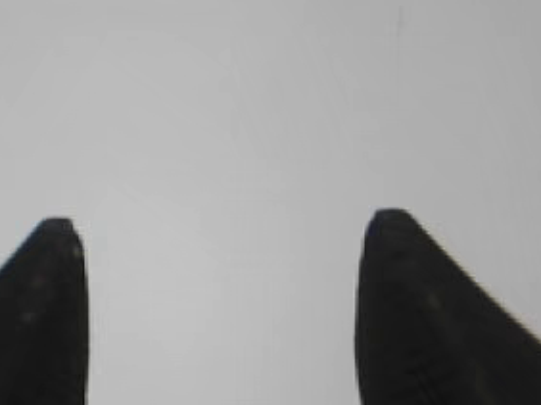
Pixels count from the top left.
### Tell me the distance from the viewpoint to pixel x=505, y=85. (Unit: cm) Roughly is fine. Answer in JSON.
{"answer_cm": 41}

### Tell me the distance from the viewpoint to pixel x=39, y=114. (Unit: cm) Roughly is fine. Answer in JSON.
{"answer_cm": 41}

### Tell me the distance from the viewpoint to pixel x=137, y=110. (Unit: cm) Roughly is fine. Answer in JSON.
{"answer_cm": 41}

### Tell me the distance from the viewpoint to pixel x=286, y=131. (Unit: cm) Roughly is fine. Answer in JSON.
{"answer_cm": 40}

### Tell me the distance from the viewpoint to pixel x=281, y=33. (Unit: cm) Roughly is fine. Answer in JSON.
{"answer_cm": 43}

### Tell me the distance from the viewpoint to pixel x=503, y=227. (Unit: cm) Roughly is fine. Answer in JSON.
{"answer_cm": 37}

